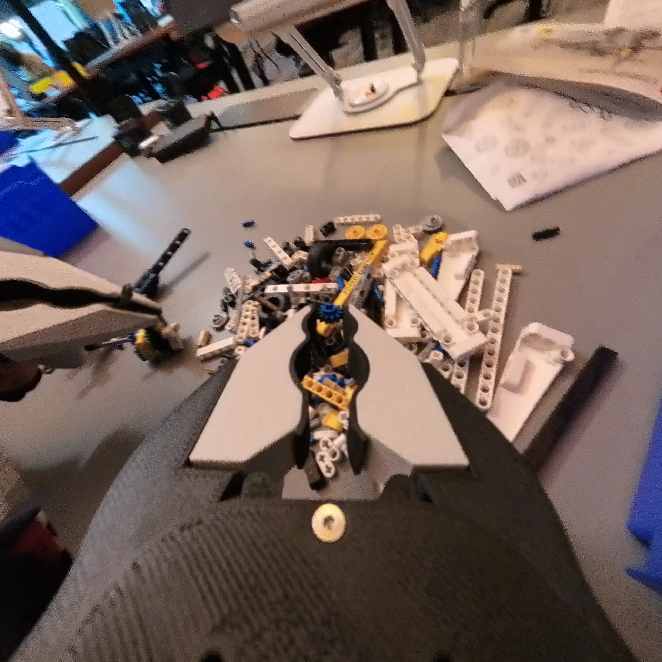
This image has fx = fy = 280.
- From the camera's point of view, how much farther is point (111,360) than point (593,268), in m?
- In this image, point (111,360) is behind point (593,268) by roughly 0.109 m.
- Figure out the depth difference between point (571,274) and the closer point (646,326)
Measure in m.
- Depth-wise, point (571,274) exceeds point (646,326) by 0.029 m.
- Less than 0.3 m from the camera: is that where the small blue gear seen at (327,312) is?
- Yes
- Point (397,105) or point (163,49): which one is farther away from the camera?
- When point (397,105) and point (163,49) are compared by camera distance, the farther is point (163,49).
